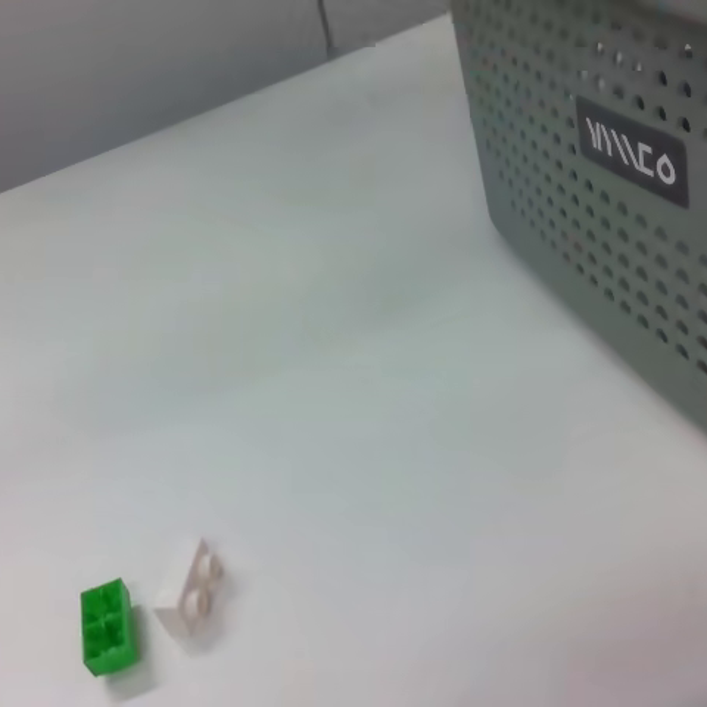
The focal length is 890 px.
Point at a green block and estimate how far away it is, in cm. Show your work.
Pixel: (109, 632)
Edges: (99, 587), (114, 671)
Span in pixels = √((114 - 99)² + (671 - 587)²) = 85 px
Real span ≈ 3.1 cm
Depth = focal length · real span / span in pixels = 890 · 3.1 / 85 = 32.5 cm
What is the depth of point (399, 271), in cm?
45.6
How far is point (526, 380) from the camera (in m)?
0.37
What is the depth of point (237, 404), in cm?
41.1
